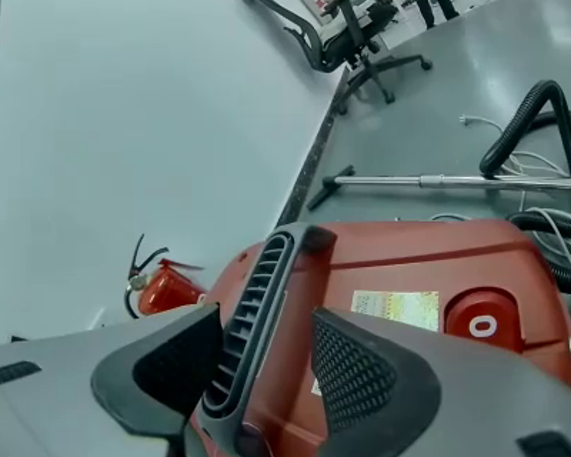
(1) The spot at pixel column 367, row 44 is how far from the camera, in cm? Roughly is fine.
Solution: approximately 102 centimeters
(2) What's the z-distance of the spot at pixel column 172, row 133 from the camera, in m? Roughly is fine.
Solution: approximately 0.59 meters
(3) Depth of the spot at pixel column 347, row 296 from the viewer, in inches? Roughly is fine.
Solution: approximately 5 inches
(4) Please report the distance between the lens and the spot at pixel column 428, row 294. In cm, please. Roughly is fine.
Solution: approximately 10 centimeters
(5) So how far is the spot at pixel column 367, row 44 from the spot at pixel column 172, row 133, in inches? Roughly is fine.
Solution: approximately 51 inches
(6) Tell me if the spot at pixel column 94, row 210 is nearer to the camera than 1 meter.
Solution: yes
